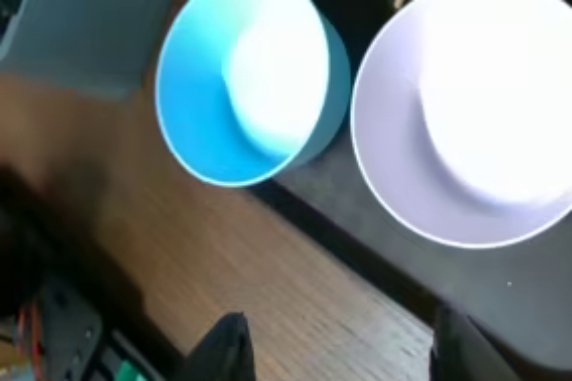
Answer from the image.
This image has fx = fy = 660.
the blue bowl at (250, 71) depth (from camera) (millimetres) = 408
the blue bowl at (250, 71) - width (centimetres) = 12
